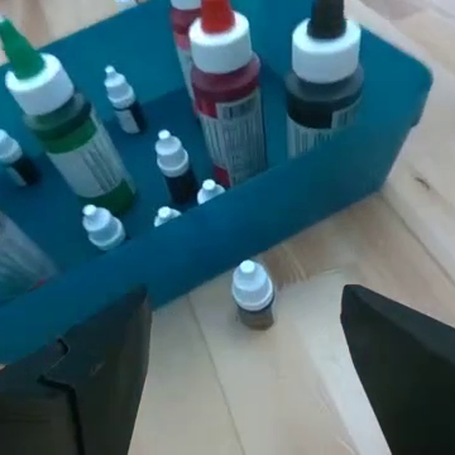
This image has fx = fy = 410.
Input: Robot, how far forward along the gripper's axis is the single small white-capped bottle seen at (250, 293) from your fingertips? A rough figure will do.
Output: 2 inches.
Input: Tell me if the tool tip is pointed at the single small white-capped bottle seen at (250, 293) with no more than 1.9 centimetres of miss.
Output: Nope.
